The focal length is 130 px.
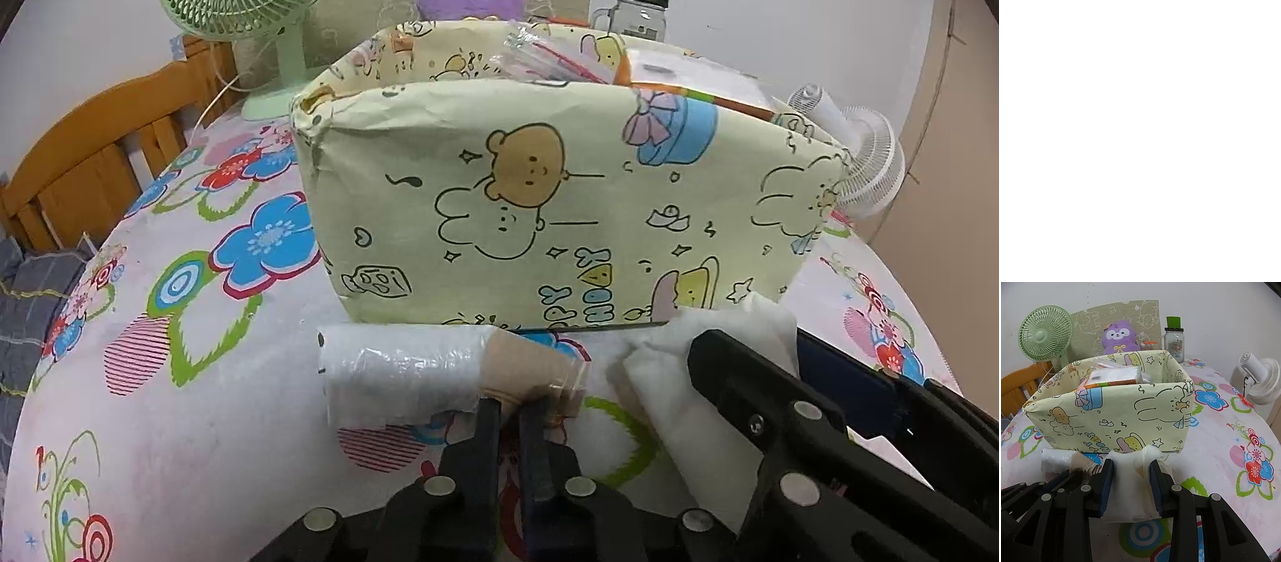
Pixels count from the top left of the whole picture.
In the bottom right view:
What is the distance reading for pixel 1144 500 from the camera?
0.10 metres

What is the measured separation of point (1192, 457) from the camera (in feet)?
0.53

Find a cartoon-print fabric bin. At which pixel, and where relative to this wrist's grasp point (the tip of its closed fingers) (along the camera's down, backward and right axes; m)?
(1114, 419), offset (-0.046, 0.001, -0.016)

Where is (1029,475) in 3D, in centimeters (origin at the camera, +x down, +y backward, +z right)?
(8.4, -14.6, -18.0)

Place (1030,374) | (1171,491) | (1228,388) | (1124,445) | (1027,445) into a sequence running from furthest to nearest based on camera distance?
1. (1030,374)
2. (1228,388)
3. (1027,445)
4. (1124,445)
5. (1171,491)

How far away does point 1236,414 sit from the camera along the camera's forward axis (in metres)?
0.22

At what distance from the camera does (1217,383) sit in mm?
325

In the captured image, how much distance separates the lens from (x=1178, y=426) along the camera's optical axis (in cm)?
13.1

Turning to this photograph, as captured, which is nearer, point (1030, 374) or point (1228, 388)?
point (1228, 388)

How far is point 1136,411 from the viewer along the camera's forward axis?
0.381 ft

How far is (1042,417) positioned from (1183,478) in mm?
180

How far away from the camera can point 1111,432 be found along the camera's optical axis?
139 millimetres

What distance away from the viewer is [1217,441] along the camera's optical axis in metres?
0.18

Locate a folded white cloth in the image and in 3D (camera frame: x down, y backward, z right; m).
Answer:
(1130, 489), at (0.058, -0.105, -0.009)

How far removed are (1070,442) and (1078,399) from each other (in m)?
0.07

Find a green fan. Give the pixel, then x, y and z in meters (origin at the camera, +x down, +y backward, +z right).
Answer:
(1045,338), at (-0.278, -0.279, -0.294)

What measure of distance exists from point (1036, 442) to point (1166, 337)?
1.679 ft

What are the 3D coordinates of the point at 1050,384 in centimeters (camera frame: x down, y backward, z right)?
(-6.2, -16.6, -13.9)

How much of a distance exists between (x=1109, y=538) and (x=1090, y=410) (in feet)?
0.43

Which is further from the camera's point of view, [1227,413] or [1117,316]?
[1117,316]
